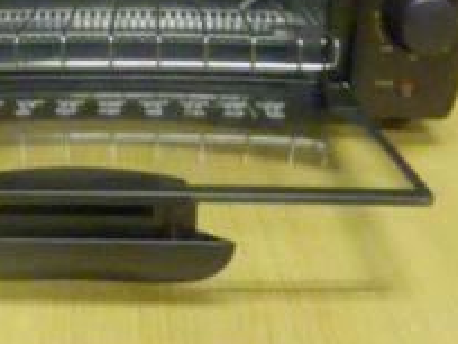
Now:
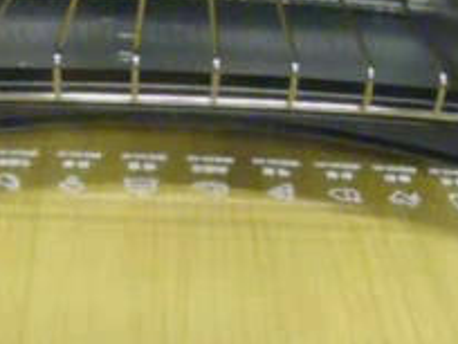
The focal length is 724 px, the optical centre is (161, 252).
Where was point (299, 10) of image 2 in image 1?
[176, 44]
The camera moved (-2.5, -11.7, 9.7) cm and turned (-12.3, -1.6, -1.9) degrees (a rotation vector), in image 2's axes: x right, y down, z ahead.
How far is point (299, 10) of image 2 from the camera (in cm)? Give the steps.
Same point in image 1: (176, 44)
Lens distortion: too large to triangulate
Depth ≈ 28.2 cm
